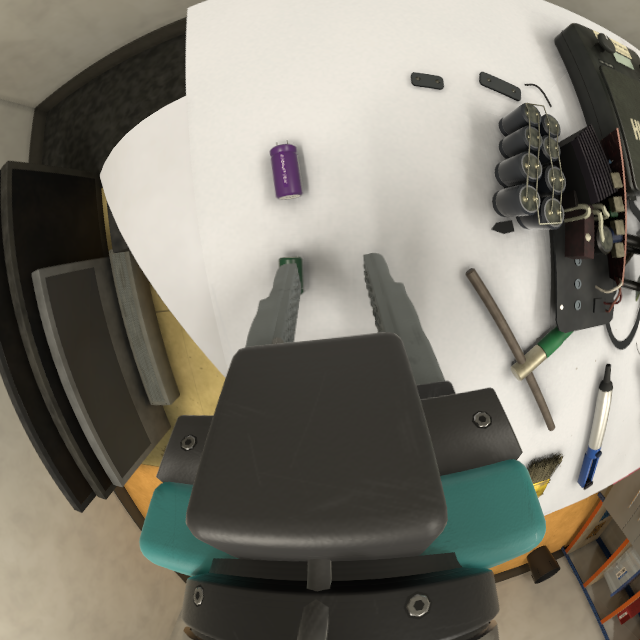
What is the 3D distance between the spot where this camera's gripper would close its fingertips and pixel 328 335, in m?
0.06

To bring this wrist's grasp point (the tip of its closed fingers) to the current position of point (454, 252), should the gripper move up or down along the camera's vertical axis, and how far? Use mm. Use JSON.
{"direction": "up", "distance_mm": 20}

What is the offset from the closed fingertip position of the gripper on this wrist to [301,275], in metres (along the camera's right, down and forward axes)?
(-0.018, -0.001, 0.022)

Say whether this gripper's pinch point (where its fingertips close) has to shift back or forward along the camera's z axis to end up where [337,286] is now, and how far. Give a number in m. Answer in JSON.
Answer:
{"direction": "forward", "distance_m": 0.034}

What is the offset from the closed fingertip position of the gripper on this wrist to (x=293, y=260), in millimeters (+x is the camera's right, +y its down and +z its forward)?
(-23, -10, 15)

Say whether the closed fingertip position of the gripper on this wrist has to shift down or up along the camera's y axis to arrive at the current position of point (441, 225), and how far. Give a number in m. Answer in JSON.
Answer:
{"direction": "up", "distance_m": 0.037}

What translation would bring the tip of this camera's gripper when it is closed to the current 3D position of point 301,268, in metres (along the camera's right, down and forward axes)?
(-0.018, -0.005, 0.021)

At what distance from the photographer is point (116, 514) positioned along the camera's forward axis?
48.19 inches

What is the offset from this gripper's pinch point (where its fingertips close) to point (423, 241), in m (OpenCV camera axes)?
(0.064, -0.026, 0.021)

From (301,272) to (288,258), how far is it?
0.01 metres

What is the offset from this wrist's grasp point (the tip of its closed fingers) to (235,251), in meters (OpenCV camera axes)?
(-0.066, -0.021, 0.032)

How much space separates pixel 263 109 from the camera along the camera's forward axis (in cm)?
16.8

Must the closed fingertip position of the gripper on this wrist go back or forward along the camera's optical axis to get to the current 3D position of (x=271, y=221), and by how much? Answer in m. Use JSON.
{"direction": "forward", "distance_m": 0.024}

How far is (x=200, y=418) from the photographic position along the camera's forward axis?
0.220 feet

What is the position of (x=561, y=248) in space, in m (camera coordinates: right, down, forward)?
(0.185, -0.055, 0.166)

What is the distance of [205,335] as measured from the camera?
0.708 ft

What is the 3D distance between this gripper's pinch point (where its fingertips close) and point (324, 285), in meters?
0.03

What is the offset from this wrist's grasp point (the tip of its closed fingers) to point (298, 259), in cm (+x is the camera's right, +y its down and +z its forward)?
(-2.0, -1.1, 1.7)
